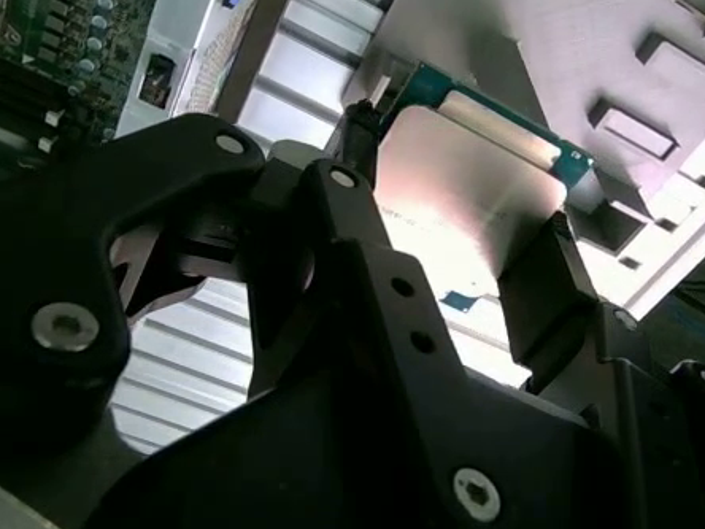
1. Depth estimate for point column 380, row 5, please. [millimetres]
about 360 mm
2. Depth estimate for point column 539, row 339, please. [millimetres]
about 132 mm
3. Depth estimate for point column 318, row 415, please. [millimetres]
about 75 mm
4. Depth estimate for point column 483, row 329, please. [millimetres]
about 513 mm
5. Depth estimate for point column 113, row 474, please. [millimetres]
about 67 mm
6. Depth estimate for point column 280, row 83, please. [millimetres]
about 395 mm
